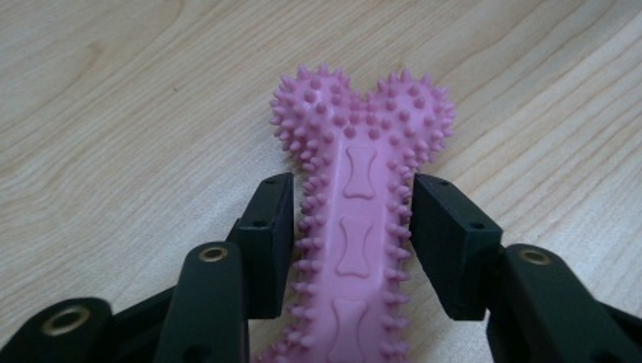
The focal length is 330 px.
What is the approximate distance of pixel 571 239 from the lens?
0.113 m

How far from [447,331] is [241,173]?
89 mm

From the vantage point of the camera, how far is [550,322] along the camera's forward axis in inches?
1.96

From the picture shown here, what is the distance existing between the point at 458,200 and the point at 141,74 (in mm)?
132

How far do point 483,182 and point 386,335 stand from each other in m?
0.077

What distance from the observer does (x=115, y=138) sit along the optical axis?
5.03 inches

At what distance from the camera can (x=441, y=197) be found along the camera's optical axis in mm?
82

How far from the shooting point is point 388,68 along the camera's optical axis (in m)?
0.137

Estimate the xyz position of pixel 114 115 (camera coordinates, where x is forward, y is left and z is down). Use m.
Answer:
(0.131, 0.083, -0.027)

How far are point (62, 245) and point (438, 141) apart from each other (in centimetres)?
13.0

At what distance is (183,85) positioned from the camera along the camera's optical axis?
13.5 cm

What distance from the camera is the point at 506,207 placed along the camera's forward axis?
4.63 inches

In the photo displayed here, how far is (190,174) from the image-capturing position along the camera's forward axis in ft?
0.404

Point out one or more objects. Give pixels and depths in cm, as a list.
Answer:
- pink spiky bone toy (356, 227): 7.6 cm

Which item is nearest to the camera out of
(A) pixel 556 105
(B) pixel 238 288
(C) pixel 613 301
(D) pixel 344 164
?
(B) pixel 238 288

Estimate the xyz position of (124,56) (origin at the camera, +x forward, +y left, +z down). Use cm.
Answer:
(14.0, 8.4, -5.4)

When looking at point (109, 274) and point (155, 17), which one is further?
point (155, 17)

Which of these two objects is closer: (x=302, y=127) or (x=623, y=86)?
(x=302, y=127)
